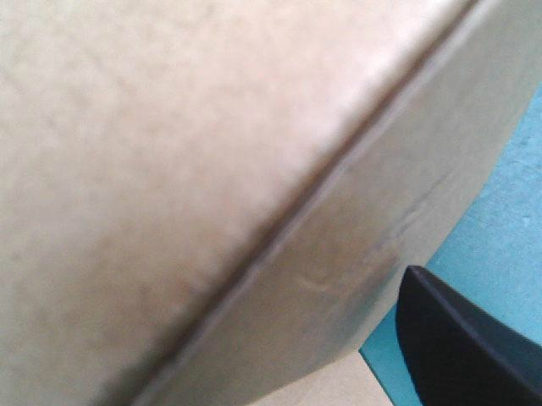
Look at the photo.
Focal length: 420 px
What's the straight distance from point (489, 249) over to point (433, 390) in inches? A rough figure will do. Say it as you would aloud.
Five inches
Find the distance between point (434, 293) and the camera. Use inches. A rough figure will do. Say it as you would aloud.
Four inches
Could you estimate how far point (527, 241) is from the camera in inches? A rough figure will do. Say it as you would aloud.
Eight inches
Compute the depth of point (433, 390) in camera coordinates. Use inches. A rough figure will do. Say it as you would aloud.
Four inches
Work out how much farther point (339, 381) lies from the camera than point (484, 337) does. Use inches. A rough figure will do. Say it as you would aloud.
Five inches
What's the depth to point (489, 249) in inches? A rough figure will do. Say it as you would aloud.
Eight inches
